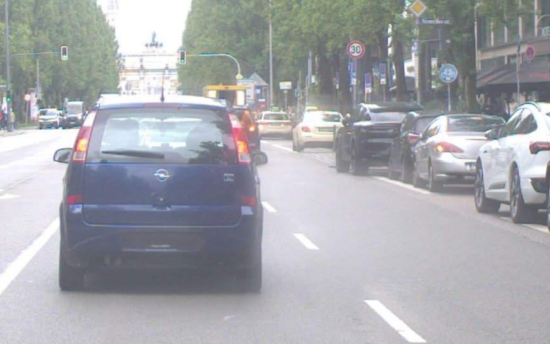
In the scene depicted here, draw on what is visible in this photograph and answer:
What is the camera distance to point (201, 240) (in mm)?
17054

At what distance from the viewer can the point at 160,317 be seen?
15.9 meters

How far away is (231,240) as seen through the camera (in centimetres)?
1702

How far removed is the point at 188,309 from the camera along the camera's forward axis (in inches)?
651

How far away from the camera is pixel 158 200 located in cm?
1699

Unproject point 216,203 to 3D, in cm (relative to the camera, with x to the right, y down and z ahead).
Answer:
(-45, 24, 1703)

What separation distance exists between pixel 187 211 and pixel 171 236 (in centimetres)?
25

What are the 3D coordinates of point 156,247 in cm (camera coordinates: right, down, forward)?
(-92, 58, 1705)

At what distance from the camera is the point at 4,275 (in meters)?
19.3

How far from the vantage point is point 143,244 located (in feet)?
54.9

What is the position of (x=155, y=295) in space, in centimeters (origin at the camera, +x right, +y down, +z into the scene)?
(-97, 100, 1781)

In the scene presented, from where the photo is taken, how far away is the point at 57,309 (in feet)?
53.8

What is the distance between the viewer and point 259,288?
17301 mm
